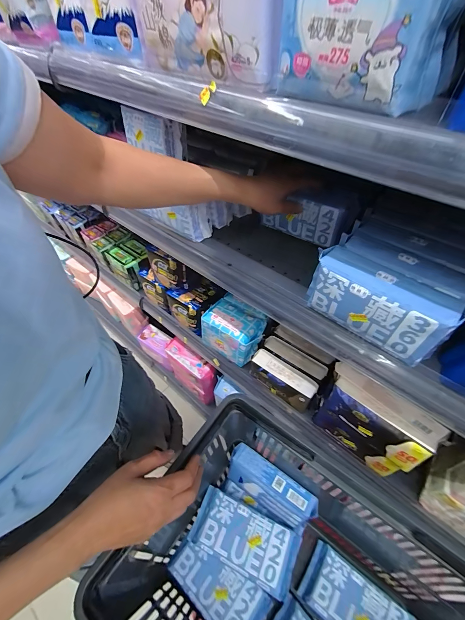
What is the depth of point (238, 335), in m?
0.648
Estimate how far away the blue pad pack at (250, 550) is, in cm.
47.0
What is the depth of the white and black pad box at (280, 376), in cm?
62.0
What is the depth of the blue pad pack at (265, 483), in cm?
50.2
